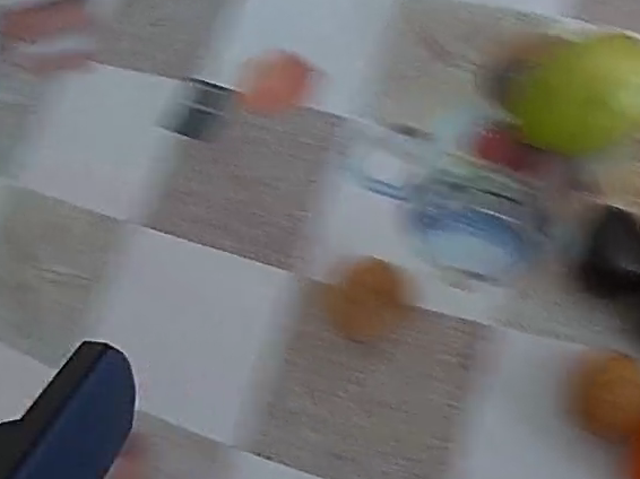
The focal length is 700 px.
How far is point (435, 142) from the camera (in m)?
0.248
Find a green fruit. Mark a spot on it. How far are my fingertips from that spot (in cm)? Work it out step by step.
Where the fingertips would meet: at (414, 324), depth: about 13.1 cm
Green fruit: at (588, 95), depth: about 21.6 cm
Forward = object depth - fingertip depth = 21.6 - 13.1 = 8.5 cm
Right of the fingertips: about 5.5 cm
Down from the fingertips: about -5.0 cm
Total distance = sqrt(forward^2 + right^2 + down^2) = sqrt(8.5^2 + 5.5^2 + (-5.0)^2) = 11.3 cm
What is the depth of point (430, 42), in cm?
26.9
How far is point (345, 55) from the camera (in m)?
0.269
